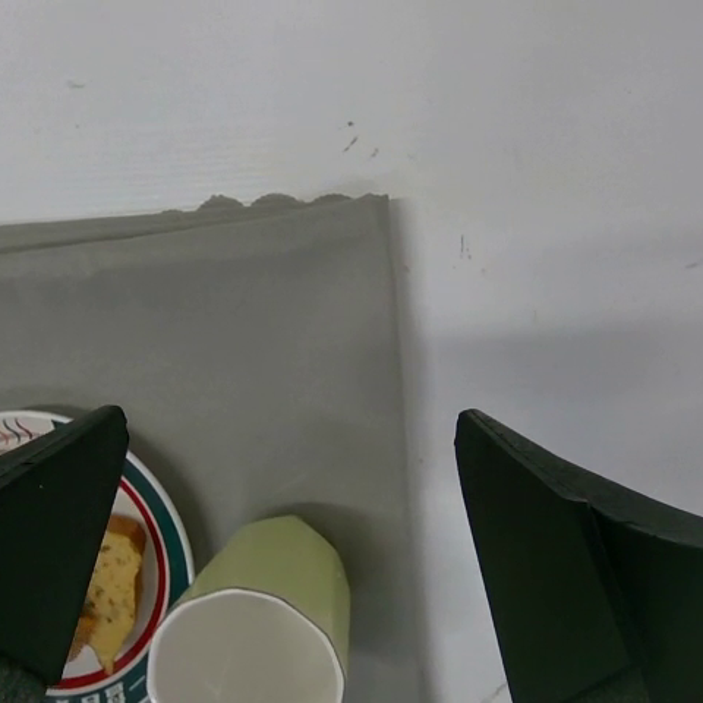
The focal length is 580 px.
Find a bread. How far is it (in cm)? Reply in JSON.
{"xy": [113, 599], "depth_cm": 32.5}
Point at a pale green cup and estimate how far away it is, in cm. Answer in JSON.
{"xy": [257, 633], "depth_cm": 23.7}
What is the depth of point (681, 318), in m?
0.309
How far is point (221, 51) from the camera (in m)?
0.330
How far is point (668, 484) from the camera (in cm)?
31.6
